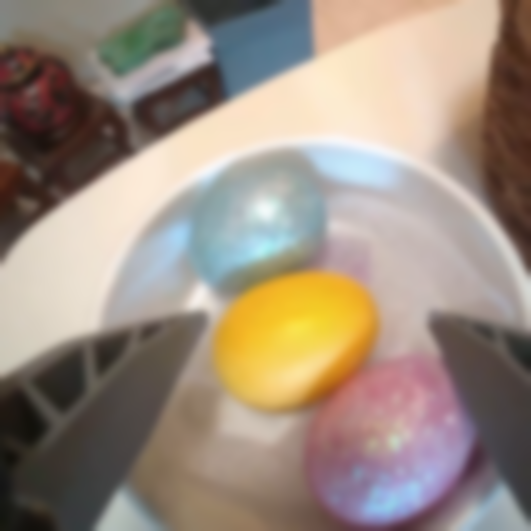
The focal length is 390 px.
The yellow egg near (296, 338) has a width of 4 centimetres.
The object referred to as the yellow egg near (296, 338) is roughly 5 centimetres long.
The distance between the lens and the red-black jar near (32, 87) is 81 centimetres.
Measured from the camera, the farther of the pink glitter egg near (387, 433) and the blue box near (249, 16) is the blue box.
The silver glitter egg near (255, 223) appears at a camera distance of 13 centimetres.
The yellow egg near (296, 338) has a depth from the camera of 11 centimetres.
